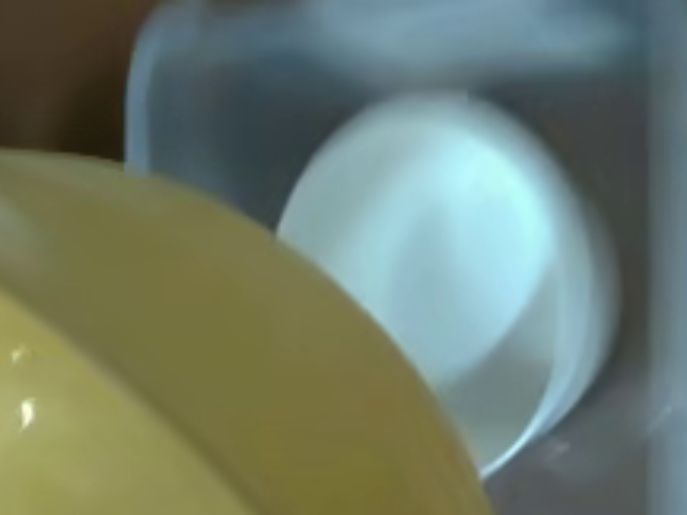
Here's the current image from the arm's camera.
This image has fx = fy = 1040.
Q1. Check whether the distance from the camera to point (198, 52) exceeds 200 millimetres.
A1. yes

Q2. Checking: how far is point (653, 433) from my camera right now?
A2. approx. 327 millimetres

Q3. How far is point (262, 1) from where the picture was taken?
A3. approx. 477 millimetres

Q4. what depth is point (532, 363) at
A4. approx. 330 millimetres

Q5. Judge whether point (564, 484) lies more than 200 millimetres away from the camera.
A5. yes

